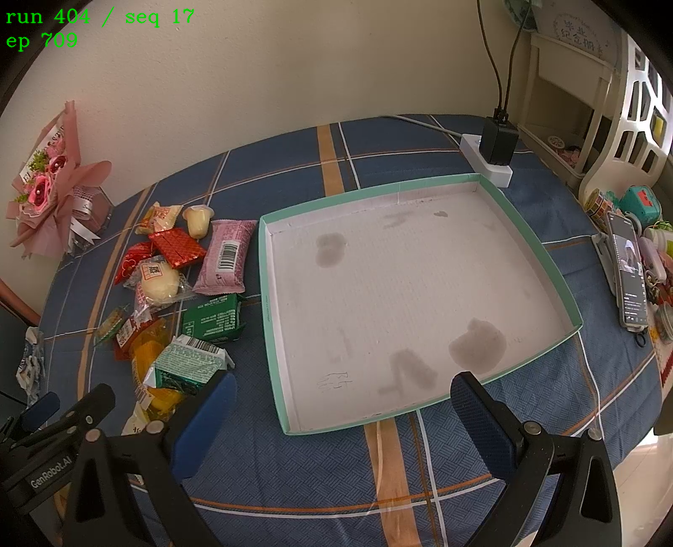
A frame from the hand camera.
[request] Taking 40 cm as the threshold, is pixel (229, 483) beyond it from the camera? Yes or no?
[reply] no
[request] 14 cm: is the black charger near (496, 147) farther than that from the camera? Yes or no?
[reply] yes
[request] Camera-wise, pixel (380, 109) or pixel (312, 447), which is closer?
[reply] Pixel (312, 447) is closer.
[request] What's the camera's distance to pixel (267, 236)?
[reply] It's 28.8 cm away.
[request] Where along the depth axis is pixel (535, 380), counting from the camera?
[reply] Roughly 18.4 cm.
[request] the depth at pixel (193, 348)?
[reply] 20.7 cm or so.
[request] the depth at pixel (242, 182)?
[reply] Maybe 38.2 cm.
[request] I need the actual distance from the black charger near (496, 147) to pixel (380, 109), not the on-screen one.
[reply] Looks like 28.4 cm.
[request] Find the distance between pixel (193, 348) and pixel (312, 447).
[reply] Close to 13.8 cm.
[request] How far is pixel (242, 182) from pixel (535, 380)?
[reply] About 48.2 cm apart.
